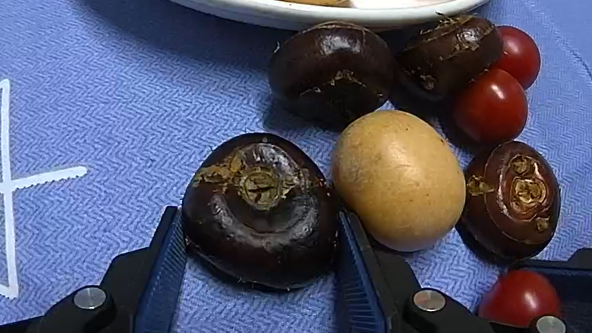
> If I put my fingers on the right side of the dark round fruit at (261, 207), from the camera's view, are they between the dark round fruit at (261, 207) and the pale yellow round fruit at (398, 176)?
yes
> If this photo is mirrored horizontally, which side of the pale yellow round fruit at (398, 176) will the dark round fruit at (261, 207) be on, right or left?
right
